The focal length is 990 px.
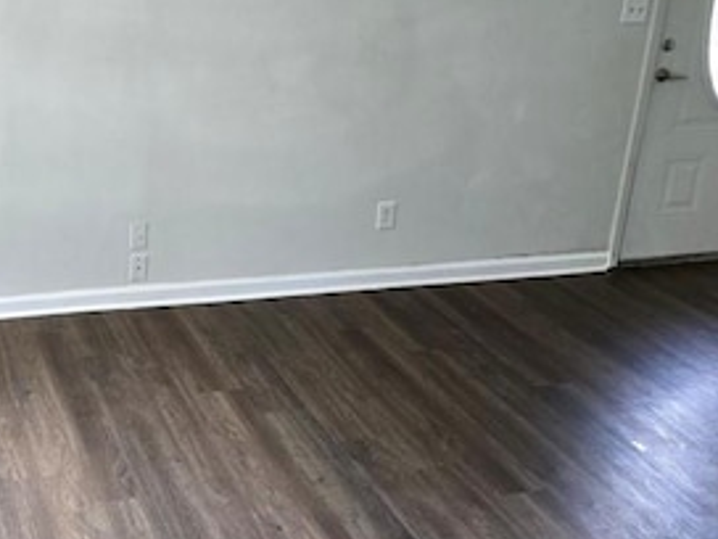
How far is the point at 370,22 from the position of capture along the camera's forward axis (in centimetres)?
393

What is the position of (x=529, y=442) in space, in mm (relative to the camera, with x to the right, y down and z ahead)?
(526, 547, 3449)

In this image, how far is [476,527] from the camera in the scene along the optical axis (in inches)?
118

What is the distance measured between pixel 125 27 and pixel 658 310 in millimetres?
2570

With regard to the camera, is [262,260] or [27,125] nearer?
[27,125]

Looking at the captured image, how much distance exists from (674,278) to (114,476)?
297 cm

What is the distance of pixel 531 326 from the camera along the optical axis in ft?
14.0

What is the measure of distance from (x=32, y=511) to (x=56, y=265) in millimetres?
1233

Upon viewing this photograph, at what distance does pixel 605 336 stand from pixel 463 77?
3.87 feet

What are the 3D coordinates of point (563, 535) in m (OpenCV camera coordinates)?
(0.55, 0.73, 3.03)

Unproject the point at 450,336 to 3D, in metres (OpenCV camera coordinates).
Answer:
(0.34, 0.25, 4.09)

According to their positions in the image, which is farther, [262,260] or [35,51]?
[262,260]

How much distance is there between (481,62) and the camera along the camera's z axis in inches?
166

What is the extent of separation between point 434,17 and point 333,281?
117 cm

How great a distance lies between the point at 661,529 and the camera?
10.3 ft

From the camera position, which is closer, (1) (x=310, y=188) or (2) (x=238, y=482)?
(2) (x=238, y=482)

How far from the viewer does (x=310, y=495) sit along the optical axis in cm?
301

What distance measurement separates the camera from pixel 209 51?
3.68 meters

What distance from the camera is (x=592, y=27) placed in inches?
173

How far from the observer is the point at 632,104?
15.2ft

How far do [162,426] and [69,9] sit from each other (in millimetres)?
1501
